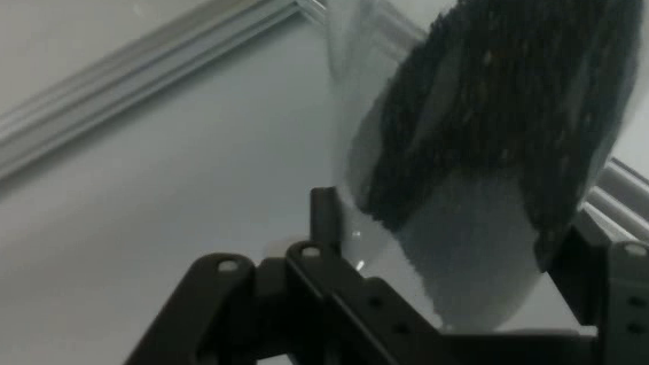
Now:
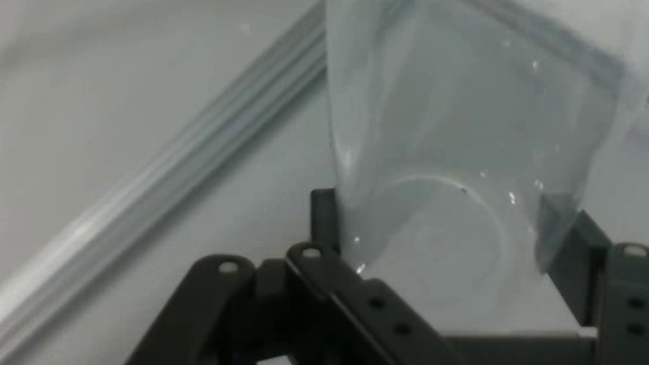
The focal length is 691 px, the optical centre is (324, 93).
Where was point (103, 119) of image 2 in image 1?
out of view
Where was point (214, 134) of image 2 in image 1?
[76, 104]
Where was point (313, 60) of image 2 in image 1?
[197, 52]
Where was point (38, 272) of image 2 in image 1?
out of view
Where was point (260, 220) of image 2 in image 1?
[104, 196]
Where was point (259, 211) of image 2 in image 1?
[105, 187]
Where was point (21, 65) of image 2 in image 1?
out of view
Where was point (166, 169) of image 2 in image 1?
[14, 128]
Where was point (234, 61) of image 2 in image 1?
[115, 38]
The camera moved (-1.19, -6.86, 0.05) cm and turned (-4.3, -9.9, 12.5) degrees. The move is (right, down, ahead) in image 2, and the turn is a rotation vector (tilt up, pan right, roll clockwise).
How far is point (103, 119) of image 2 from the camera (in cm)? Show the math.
Match in image 1: out of view, so can't triangulate
Estimated depth ≈ 127.7 cm
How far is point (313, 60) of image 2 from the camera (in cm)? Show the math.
Match in image 1: (197, 52)
Lens distortion: small
Without the rotation = (197, 52) rotated by (4.3, 9.9, -12.5) degrees = (305, 16)
Disparity in y = 16 - 60 = -44 px
Pixels from centre = 16 - 93 = -77 px
Depth = (focal length * move down - pixels from centre * move ahead) / disparity = (691 * (-6.86) - (-77) * 0.05) / (-44) = (-4740.26 - (-3.85)) / (-44) = -4736.41 / (-44) = 107.6 cm
